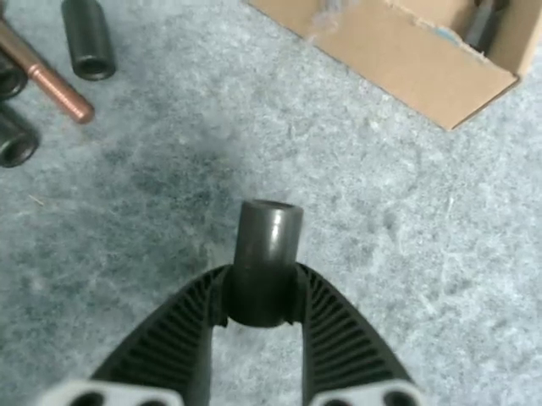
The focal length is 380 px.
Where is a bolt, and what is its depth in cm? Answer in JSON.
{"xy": [47, 78], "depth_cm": 16.2}
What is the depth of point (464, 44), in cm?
16.5
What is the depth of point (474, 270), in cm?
19.0
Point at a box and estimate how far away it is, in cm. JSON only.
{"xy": [398, 46], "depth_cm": 18.1}
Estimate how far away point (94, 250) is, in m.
0.155
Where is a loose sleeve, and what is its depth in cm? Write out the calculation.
Position in the image: (86, 38)
Opposite edges: (68, 42), (109, 34)
Apparent span = sqrt((109 - 68)^2 + (42 - 34)^2) = 42 px
Real span: about 1.8 cm
Distance = focal length * real span / apparent span = 380 * 1.8 / 42 = 16.3 cm
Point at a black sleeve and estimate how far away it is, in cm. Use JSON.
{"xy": [265, 241], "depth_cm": 10.8}
